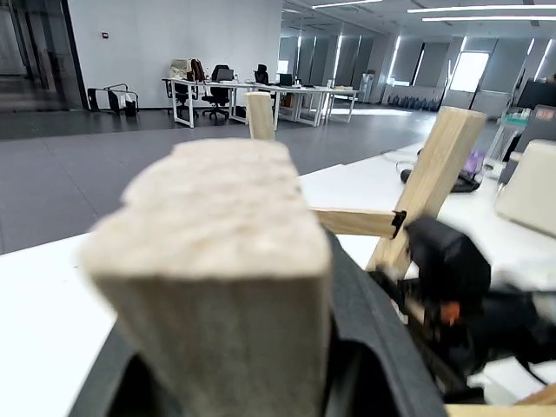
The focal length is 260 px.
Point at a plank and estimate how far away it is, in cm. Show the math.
Location: (211, 262)
Opposite edges: (92, 278), (329, 278)
Size in pixels = 329 - 92 = 237 px
Physical size: about 3.9 cm
Distance = focal length * physical size / size in pixels = 260 * 3.9 / 237 = 4.3 cm
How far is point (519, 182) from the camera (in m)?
0.621
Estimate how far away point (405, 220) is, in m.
0.248
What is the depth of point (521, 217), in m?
0.623
